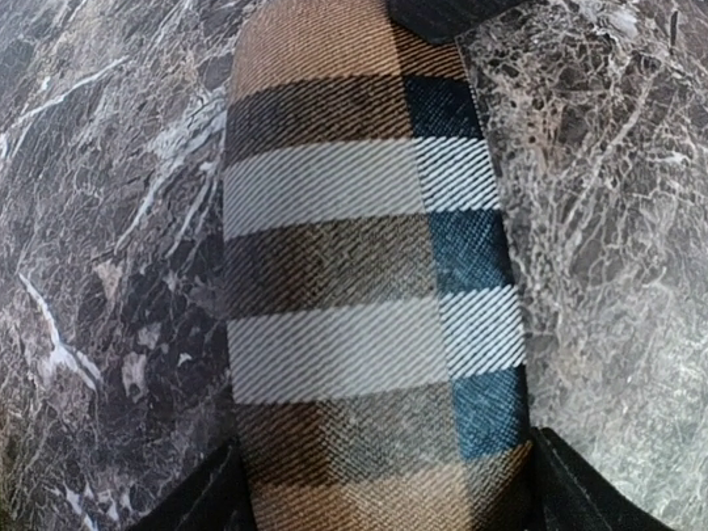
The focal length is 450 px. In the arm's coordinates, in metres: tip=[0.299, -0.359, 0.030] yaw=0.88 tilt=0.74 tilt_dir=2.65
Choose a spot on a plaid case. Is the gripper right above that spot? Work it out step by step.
Plaid case: pixel (379, 376)
Spot straight below the gripper: (391, 456)
Gap right in the picture ≈ 0.001 m
Gap up in the picture ≈ 0.019 m
Picture right, in the arm's axes = (cos(yaw), sin(yaw)) = (cos(0.88), sin(0.88)) = (0.637, 0.771)
Picture up, in the arm's axes = (-sin(yaw), cos(yaw)) = (-0.771, 0.637)
Move = gap right * picture right + gap up * picture up = 0.001 * (0.637, 0.771) + 0.019 * (-0.771, 0.637) = (-0.014, 0.013) m
Target = tip + move = (0.299, -0.359) + (-0.014, 0.013) = (0.285, -0.346) m
Distance to move = sqrt((-0.014)^2 + 0.013^2) = 0.019 m
Lined up (within 0.02 m)? 0.019 < 0.02, so yes
